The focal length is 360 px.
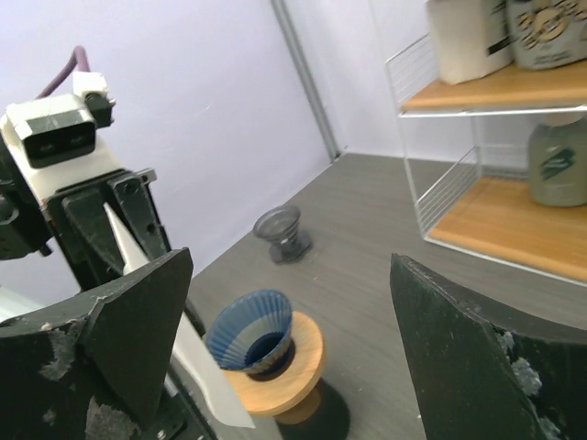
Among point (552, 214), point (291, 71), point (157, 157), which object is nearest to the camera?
point (552, 214)

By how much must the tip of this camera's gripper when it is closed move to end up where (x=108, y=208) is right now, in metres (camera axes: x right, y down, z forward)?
(-0.124, -0.026, 0.093)

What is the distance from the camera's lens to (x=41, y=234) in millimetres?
329

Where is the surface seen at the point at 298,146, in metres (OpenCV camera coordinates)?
(0.010, -0.212, 1.037)

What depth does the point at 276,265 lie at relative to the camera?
75.1cm

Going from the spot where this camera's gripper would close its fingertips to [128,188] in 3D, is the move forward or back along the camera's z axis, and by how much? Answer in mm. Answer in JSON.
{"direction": "forward", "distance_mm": 101}

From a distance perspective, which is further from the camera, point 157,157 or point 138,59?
point 157,157

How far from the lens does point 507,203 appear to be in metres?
0.612

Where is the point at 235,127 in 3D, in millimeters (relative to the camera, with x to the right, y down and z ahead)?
(-150, -231, 903)

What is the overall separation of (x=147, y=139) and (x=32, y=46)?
0.809 feet

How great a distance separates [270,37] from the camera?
0.905 metres

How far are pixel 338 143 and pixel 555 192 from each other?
638mm

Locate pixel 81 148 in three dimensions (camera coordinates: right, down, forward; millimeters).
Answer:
(-144, -48, 240)

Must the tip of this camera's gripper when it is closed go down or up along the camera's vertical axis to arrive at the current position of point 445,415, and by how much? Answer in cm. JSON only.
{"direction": "down", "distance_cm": 3.5}

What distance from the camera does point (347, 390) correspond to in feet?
1.539

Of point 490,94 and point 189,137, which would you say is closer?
point 490,94

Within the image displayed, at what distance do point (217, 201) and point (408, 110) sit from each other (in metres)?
0.556

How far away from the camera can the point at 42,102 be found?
0.219 m

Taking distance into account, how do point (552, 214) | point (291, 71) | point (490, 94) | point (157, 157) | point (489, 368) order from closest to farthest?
point (489, 368) → point (490, 94) → point (552, 214) → point (157, 157) → point (291, 71)

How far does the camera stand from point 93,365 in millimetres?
79

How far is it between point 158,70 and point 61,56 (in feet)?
0.576

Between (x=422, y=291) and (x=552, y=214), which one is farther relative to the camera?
(x=552, y=214)

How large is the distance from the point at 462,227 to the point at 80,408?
24.74 inches

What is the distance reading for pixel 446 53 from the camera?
0.488 metres

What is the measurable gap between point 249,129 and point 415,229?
0.498 m

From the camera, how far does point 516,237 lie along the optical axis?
1.790 feet

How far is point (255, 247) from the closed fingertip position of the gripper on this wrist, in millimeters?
697
